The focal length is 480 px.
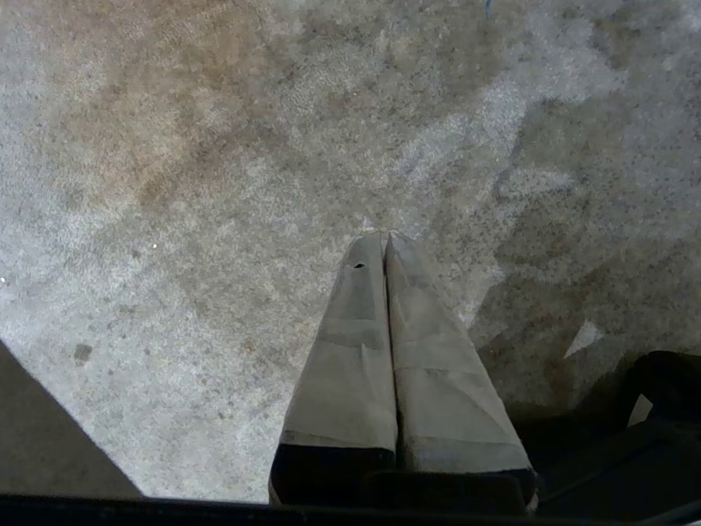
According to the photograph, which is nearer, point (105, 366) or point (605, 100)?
point (605, 100)

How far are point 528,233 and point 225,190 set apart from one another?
30.1 cm

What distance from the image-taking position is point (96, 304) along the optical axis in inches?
19.45

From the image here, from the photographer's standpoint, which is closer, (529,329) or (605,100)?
(605,100)

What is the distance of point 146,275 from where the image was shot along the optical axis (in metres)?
0.484

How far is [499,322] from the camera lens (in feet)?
1.623

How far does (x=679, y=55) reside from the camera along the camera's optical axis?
1.397 ft

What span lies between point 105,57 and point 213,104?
0.108m

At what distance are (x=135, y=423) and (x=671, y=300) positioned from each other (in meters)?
0.596

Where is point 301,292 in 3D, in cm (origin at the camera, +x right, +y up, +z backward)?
(-5.1, -3.1, -48.7)

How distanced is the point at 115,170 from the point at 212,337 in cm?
19.5

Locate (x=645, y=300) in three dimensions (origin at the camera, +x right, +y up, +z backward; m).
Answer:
(0.301, -0.039, -0.486)

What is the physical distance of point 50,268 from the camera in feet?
1.593

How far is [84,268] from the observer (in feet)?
1.587

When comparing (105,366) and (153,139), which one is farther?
(105,366)

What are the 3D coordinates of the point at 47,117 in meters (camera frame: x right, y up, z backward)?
(-0.293, 0.140, -0.446)

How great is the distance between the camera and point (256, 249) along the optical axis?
47.5 centimetres

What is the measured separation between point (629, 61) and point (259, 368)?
464 mm

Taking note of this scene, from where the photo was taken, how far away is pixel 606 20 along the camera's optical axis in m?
0.420

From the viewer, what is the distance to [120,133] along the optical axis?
448mm

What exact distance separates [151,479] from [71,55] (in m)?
0.469
